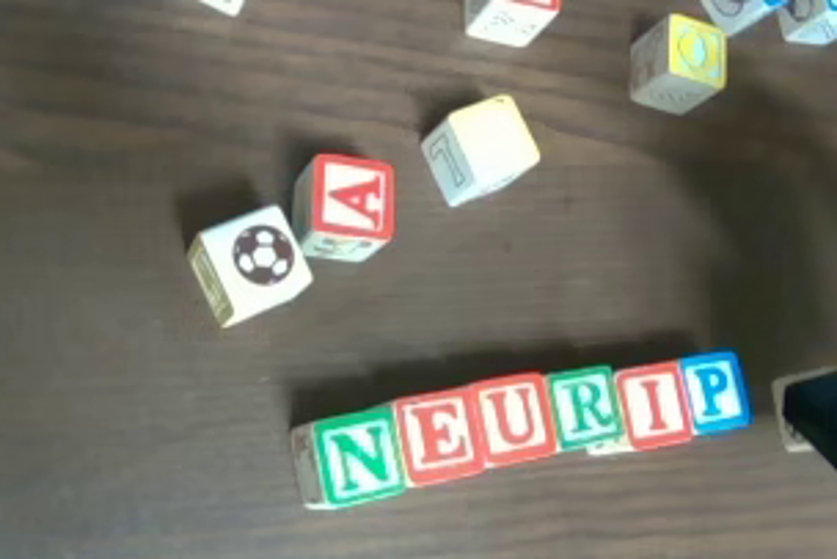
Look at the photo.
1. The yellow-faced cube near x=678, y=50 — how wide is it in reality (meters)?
0.040 m
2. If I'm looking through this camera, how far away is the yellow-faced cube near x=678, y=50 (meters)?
0.385 m
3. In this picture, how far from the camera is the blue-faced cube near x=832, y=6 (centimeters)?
42.4 cm
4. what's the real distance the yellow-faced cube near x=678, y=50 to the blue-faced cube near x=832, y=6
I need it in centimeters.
10.2 cm
